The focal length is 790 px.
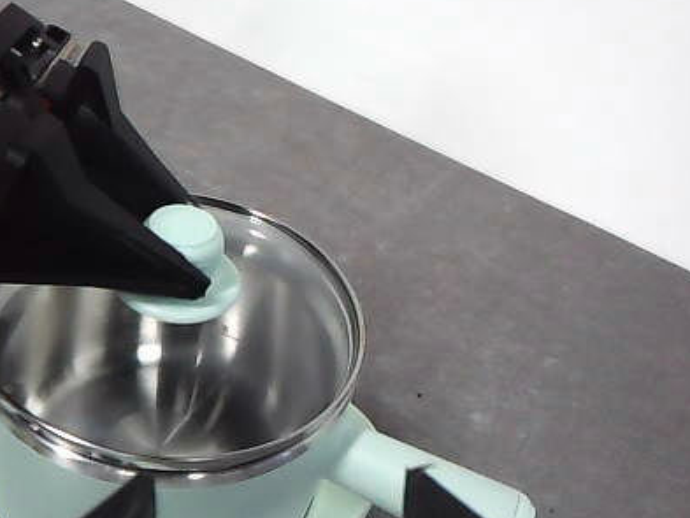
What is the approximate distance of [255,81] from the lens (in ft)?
2.63

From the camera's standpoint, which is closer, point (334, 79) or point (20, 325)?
point (20, 325)

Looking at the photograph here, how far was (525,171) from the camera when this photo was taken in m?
0.73

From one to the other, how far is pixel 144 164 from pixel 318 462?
0.14 metres

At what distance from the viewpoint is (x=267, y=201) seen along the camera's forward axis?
645 mm

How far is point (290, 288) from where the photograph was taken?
0.35 metres

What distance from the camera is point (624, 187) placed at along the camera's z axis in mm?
697

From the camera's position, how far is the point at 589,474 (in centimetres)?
49.1

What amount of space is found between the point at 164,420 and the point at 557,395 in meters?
0.30

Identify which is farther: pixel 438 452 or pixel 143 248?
pixel 438 452

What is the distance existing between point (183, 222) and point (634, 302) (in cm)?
45.6

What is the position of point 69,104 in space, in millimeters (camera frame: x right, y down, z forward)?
(-101, -57, 287)

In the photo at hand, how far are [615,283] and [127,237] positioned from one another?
48.9 cm

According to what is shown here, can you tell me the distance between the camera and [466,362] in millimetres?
547

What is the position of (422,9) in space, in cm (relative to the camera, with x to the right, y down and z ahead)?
(6.6, -21.7, 71.8)

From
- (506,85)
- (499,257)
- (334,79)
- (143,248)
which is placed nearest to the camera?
(143,248)

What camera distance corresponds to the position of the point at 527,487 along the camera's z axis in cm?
47.3

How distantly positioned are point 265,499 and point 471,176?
0.51 m

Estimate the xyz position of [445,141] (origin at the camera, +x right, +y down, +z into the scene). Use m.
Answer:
(0.093, -0.110, 0.762)

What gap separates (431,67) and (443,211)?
140 millimetres

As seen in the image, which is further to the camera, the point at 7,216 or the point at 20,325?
the point at 20,325

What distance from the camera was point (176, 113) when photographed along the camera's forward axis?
72.1 centimetres

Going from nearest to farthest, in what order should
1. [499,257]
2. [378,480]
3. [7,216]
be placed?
1. [7,216]
2. [378,480]
3. [499,257]
